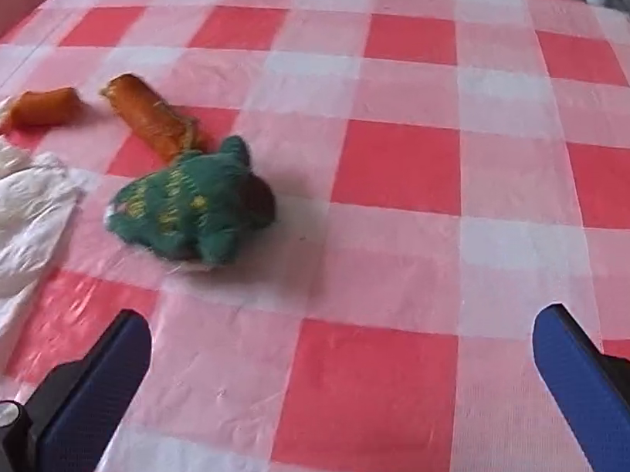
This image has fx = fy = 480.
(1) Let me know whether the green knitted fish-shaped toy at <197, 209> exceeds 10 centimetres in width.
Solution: no
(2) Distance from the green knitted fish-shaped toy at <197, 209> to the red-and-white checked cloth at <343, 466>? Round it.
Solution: 10 centimetres
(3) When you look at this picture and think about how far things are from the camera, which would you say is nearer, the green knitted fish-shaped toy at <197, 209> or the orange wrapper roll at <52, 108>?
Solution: the green knitted fish-shaped toy
